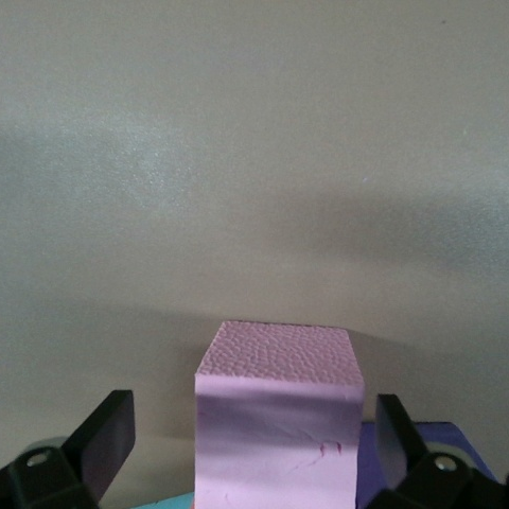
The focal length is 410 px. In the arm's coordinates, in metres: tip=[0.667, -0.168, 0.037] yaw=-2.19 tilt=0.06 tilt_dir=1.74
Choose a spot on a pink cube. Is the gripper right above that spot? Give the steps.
Pink cube: at (276, 425)
Where the gripper would land: (255, 414)
Gap right in the image: about 0.009 m
Gap up in the image: about 0.006 m (measured in the arm's xy plane; from this camera angle, the point appears below the landing spot)
Image right, in the arm's axes = (cos(yaw), sin(yaw)) = (cos(-2.19), sin(-2.19)) = (-0.580, -0.814)
Image up, in the arm's axes = (-sin(yaw), cos(yaw)) = (0.814, -0.580)
Move = gap right * image right + gap up * image up = 0.009 * (-0.580, -0.814) + 0.006 * (0.814, -0.580) = (0.000, -0.011) m
New position = tip + move = (0.667, -0.168) + (0.000, -0.011) = (0.667, -0.179) m
Distance to move = sqrt(0.000^2 + (-0.011)^2) = 0.011 m
Lined up (within 0.02 m)? 0.011 < 0.02, so yes
